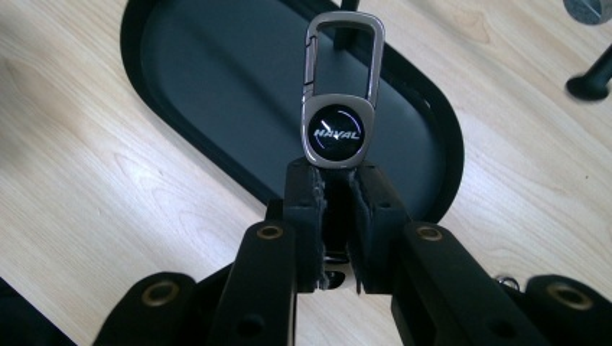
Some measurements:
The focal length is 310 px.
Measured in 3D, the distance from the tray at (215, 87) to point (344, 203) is 21.2 cm.
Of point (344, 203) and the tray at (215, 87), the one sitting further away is the tray at (215, 87).
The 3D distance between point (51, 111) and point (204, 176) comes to 14.5 cm.
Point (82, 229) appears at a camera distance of 26.6 cm.
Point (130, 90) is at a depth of 27.0 cm.
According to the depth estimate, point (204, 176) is 26.7 cm from the camera.
